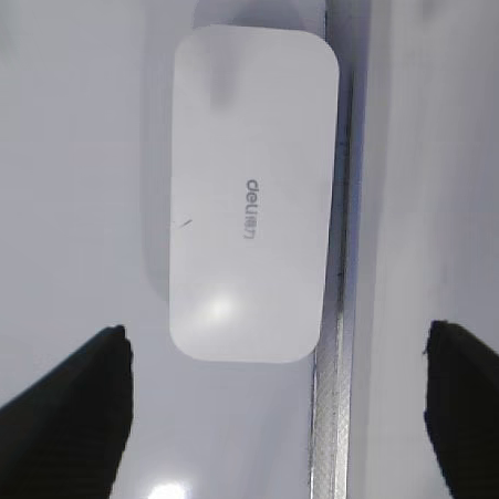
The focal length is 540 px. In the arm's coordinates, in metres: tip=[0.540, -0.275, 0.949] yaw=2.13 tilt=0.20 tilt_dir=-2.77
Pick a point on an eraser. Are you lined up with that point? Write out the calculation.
Eraser: pixel (274, 330)
Spot straight below the gripper: (265, 258)
Gap right in the image ~ 0.004 m
Gap up in the image ~ -0.030 m
Image right, in the arm's axes = (cos(yaw), sin(yaw)) = (cos(2.13), sin(2.13)) = (-0.531, 0.848)
Image up, in the arm's axes = (-sin(yaw), cos(yaw)) = (-0.848, -0.531)
Move = gap right * image right + gap up * image up = 0.004 * (-0.531, 0.848) + (-0.030) * (-0.848, -0.531) = (0.023, 0.019) m
New position = tip + move = (0.540, -0.275) + (0.023, 0.019) = (0.563, -0.256) m
Length of the move = sqrt(0.023**2 + 0.019**2) = 0.030 m
Lined up (within 0.02 m)? 0.030 >= 0.02, so no
